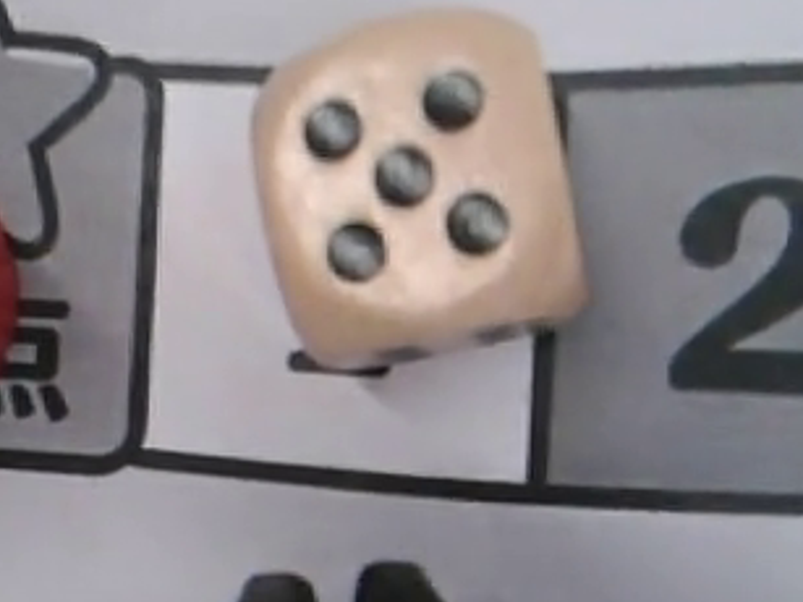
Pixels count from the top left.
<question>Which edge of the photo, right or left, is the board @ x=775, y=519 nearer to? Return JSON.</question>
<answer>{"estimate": "right"}</answer>
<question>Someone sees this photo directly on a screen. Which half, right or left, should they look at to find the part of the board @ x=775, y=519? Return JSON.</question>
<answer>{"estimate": "right"}</answer>
